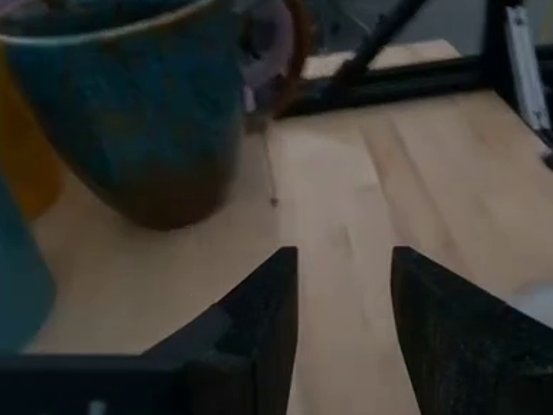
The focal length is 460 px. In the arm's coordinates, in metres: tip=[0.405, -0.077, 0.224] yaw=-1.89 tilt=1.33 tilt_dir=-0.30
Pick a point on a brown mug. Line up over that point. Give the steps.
Brown mug: pixel (145, 88)
Spot straight below the gripper: below the picture
Offset right in the picture ≈ -0.076 m
Offset up in the picture ≈ 0.099 m
Picture right, in the arm's axes = (cos(yaw), sin(yaw)) = (cos(-1.89), sin(-1.89)) = (-0.314, -0.949)
Picture up, in the arm's axes = (-sin(yaw), cos(yaw)) = (0.949, -0.314)
Move = offset right * picture right + offset up * picture up = -0.076 * (-0.314, -0.949) + 0.099 * (0.949, -0.314) = (0.118, 0.041) m
Goal = tip + move = (0.405, -0.077) + (0.118, 0.041) = (0.523, -0.036) m
Distance to move = sqrt(0.118^2 + 0.041^2) = 0.125 m
Lined up before moving (within 0.02 m)? 0.125 >= 0.02, so no
